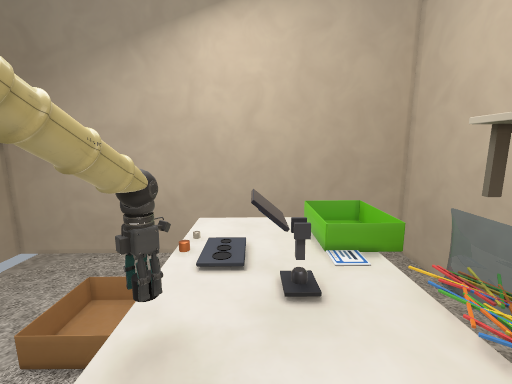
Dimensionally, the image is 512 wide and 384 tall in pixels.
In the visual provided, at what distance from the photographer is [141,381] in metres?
0.509

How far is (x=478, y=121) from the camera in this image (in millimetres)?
1077

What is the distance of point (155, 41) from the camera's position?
8.455 feet

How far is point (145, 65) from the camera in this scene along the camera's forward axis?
2613 millimetres

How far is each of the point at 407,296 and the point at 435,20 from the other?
2.689 metres

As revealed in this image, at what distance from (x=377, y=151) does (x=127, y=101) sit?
2.646 m

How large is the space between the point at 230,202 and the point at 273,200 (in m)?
0.469

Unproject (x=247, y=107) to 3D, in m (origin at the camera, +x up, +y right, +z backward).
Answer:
(0.867, -0.087, -2.692)

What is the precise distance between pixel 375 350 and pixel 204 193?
2423 mm

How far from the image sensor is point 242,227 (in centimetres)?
148.1

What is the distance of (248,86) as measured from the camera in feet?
8.719

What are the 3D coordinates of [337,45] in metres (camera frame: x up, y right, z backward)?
(1.453, 0.809, -2.602)

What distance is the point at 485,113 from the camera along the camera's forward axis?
1856mm

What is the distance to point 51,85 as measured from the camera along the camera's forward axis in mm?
2635

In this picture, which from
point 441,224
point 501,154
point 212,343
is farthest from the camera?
point 441,224

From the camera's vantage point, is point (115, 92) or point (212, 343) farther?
point (115, 92)

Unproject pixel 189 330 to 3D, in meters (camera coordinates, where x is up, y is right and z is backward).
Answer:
(-0.343, -0.165, -0.650)

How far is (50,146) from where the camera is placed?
354 millimetres

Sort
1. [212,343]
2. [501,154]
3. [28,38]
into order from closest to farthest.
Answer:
[212,343] → [501,154] → [28,38]

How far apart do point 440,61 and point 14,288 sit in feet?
13.590

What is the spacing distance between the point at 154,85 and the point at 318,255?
241.9cm

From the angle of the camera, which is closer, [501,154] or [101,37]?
[501,154]

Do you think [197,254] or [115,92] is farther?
[115,92]
